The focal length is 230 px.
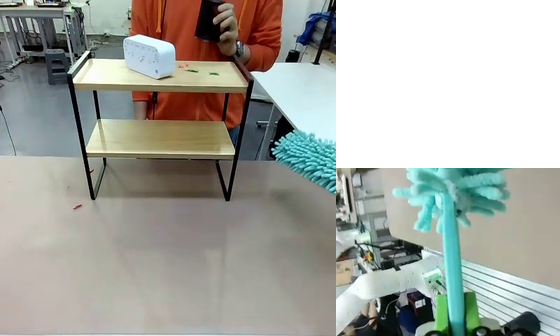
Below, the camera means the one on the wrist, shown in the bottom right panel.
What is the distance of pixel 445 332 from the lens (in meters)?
0.123

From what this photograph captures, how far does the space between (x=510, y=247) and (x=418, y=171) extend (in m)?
0.333

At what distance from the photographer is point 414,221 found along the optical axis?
0.825m

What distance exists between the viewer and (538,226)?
369 mm

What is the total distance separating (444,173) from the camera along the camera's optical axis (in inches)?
5.41

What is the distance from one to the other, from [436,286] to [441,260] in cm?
12.4

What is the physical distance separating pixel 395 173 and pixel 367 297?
1.716 feet

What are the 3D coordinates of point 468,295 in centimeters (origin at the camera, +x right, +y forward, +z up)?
(1.3, 14.3, -2.8)

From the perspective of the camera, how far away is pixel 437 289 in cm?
100.9

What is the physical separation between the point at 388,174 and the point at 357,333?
2300 millimetres

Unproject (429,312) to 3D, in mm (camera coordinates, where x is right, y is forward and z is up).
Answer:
(-197, 2351, -646)

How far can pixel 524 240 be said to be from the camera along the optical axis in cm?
40.3

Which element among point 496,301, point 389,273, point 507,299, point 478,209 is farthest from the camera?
point 389,273

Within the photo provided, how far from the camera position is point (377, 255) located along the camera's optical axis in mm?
2382

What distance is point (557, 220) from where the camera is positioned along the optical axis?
332mm

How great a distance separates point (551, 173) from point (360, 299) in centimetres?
83.4

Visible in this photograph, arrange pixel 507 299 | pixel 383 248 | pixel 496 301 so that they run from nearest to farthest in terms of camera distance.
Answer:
1. pixel 507 299
2. pixel 496 301
3. pixel 383 248

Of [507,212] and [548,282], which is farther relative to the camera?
[507,212]

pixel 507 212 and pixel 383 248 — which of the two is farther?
pixel 383 248

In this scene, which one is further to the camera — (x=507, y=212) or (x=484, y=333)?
(x=507, y=212)

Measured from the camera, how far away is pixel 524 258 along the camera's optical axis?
0.413 m

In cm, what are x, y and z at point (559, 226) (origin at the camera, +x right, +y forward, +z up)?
(17.6, 33.2, 3.8)

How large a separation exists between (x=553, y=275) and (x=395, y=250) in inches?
94.34
